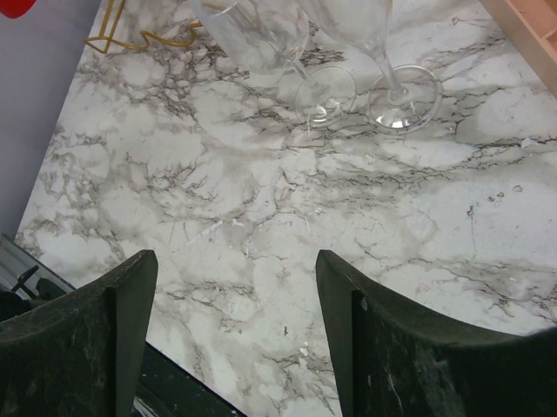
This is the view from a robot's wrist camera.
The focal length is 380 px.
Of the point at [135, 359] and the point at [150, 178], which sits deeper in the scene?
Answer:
point at [150, 178]
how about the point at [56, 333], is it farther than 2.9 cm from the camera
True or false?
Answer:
true
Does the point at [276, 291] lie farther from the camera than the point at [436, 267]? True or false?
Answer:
true
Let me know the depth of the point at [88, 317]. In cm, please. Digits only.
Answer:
8.4
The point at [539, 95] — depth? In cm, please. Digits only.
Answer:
30.8
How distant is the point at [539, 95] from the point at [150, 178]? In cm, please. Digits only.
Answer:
43.5
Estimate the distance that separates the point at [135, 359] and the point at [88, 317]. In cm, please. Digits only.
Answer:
4.1
